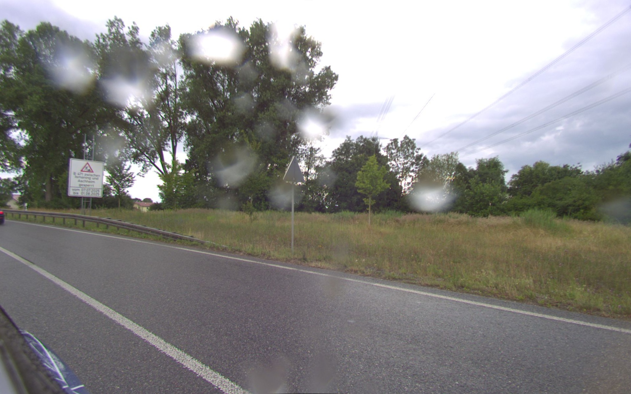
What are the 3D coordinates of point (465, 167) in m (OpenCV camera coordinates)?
(18.23, -3.23, 38.53)

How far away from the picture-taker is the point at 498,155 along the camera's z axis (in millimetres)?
41989

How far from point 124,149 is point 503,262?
66.1 m

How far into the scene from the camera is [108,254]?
9227mm

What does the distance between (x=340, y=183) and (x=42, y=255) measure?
104 ft

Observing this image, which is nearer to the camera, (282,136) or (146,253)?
(146,253)

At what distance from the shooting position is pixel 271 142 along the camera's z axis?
43.4 meters

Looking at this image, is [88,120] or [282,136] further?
[88,120]

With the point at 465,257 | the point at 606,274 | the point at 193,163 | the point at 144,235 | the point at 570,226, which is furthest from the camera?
the point at 193,163

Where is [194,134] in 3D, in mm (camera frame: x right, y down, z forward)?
(-22155, -11427, 62289)

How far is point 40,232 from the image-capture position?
53.4 feet

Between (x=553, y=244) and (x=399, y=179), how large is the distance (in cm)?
2511

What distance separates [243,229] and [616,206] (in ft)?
90.1

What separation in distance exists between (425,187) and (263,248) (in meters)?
28.9

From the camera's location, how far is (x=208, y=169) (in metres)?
53.0

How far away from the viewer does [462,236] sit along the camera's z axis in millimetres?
16346

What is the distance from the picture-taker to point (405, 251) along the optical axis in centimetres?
1120

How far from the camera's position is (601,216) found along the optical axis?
2483 cm

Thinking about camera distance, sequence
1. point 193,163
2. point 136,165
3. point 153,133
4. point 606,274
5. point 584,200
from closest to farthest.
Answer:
point 606,274 < point 584,200 < point 153,133 < point 136,165 < point 193,163

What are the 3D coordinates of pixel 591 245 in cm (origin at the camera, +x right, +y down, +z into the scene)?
(1199, 204, 1399)

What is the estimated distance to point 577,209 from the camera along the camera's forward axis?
87.0 ft

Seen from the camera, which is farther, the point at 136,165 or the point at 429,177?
the point at 136,165

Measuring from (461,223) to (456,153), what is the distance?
20.9m
